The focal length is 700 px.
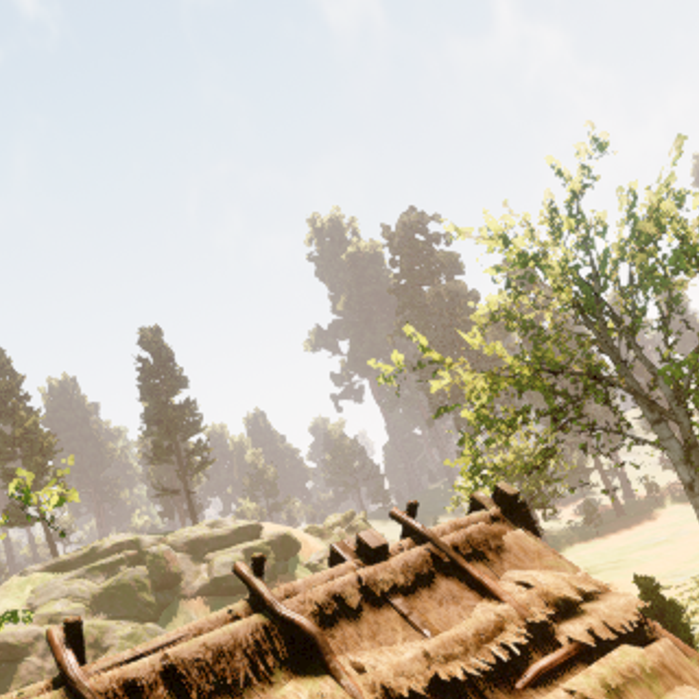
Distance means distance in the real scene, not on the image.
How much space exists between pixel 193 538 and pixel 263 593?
136 feet

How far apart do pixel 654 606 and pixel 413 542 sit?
645 inches

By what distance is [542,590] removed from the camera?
714 cm

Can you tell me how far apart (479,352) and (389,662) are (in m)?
70.3

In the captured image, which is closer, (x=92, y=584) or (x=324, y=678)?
(x=324, y=678)

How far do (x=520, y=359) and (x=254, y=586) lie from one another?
792 inches

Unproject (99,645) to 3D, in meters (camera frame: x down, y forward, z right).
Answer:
(15.83, 38.48, -12.91)

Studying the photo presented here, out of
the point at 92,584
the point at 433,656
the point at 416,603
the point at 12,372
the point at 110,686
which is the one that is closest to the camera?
the point at 110,686

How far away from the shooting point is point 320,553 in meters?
50.1

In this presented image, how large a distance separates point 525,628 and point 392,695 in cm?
162

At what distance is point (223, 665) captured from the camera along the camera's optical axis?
6138 millimetres

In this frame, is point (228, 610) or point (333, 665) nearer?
point (333, 665)

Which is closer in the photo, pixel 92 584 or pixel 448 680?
pixel 448 680

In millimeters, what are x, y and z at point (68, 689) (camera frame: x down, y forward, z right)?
(2709, 5764, -2168)

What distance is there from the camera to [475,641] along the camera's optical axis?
6.45 meters

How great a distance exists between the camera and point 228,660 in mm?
6178

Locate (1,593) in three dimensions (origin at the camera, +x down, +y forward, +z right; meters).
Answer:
(14.36, 43.11, -19.85)

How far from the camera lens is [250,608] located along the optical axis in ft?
22.3

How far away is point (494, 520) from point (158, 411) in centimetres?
4788

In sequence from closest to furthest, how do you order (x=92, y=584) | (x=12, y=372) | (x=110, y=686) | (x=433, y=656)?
(x=110, y=686) → (x=433, y=656) → (x=92, y=584) → (x=12, y=372)

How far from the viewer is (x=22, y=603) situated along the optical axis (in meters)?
41.9

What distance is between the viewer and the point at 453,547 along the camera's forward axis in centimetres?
782

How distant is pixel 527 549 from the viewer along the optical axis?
26.3ft
